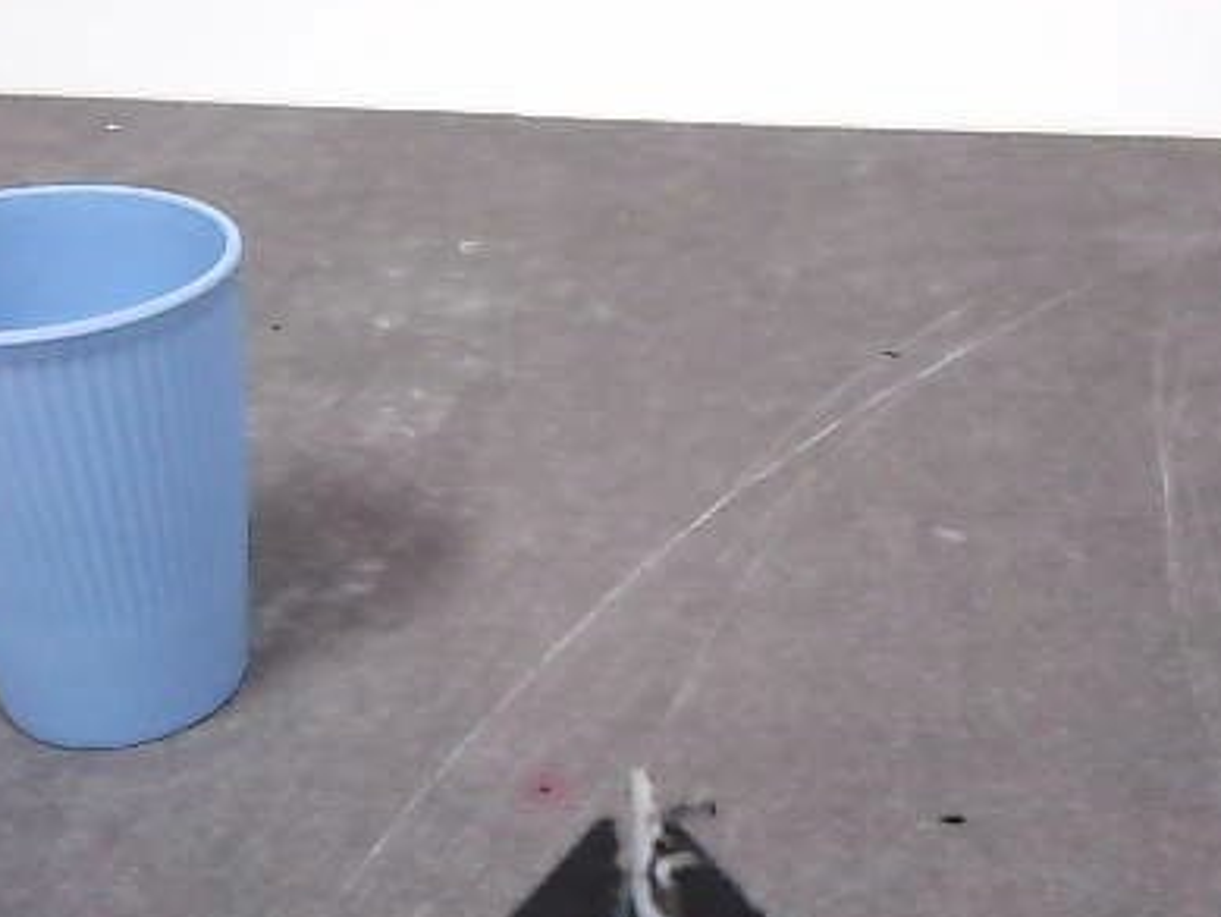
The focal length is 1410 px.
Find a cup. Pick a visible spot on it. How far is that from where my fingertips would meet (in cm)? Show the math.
Where the fingertips would meet: at (638, 855), depth ≈ 13.4 cm
Cup: at (67, 456), depth ≈ 27.0 cm
Ahead = object depth - fingertip depth = 27.0 - 13.4 = 13.6 cm
Right of the fingertips ≈ -10.9 cm
Down from the fingertips ≈ -5.0 cm
Distance = √(ahead² + right² + down²) = √(13.6² + (-10.9)² + (-5.0)²) = 18.1 cm
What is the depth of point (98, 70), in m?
0.741
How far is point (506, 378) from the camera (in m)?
0.481
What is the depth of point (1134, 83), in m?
0.715
